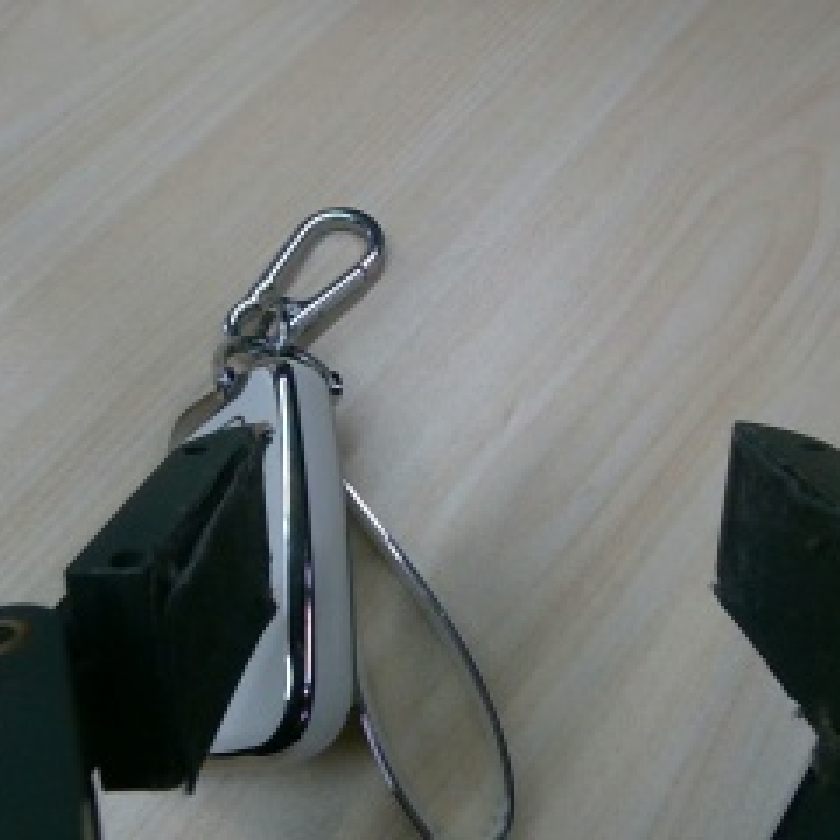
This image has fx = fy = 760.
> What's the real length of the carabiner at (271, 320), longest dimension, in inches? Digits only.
1.6
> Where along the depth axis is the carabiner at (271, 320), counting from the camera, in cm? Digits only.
16.9
